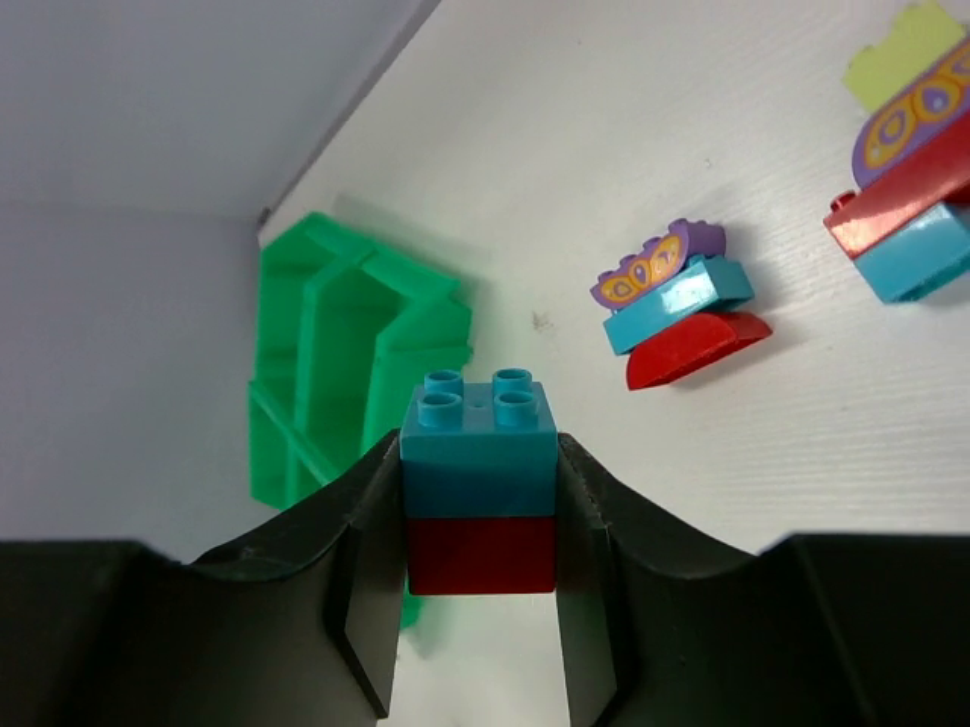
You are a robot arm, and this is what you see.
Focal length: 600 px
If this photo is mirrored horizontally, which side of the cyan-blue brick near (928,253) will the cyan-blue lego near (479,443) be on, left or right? Right
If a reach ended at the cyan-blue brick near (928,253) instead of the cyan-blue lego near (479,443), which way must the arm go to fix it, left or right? Left
